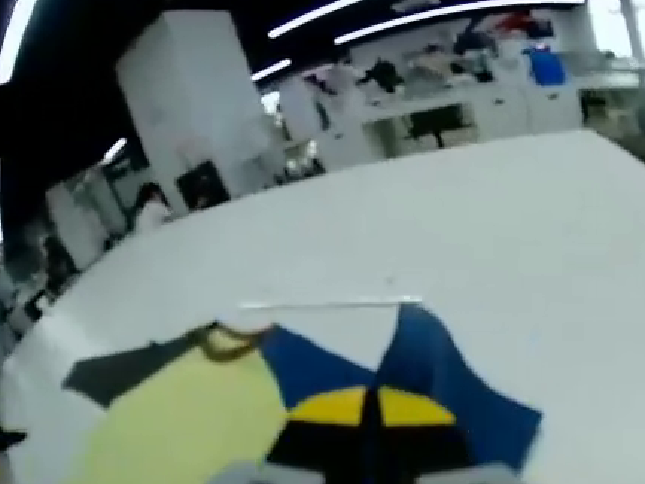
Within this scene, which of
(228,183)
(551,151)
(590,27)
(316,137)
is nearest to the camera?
(551,151)

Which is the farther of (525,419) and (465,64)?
(465,64)

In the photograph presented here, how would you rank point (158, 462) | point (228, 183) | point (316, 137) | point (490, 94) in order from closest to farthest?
point (158, 462) → point (490, 94) → point (316, 137) → point (228, 183)

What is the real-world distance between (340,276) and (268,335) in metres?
0.14

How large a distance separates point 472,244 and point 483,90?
202.4 cm

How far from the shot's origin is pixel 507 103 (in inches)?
65.97

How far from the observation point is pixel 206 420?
28.6 cm

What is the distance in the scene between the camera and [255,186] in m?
3.02

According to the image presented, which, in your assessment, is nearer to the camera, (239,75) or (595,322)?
(595,322)

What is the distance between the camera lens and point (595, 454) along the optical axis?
0.11 metres

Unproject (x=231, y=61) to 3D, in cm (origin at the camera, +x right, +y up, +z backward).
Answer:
(-103.7, 191.5, -287.1)

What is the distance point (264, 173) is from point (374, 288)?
2830mm

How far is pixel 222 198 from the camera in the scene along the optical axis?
2757 millimetres

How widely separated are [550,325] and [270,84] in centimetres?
573.9

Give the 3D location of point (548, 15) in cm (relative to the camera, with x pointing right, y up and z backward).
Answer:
(421.7, 455.6, -369.5)

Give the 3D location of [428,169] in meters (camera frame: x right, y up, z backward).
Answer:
(0.256, 0.180, -0.721)

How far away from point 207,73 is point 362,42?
164.96 inches

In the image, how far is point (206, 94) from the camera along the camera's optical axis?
258.4 centimetres

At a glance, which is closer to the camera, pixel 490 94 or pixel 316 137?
pixel 490 94

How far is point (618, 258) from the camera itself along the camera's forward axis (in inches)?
9.48

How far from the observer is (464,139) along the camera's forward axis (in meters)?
2.99

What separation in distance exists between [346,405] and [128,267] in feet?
3.89

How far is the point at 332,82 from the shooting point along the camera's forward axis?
153.81 inches
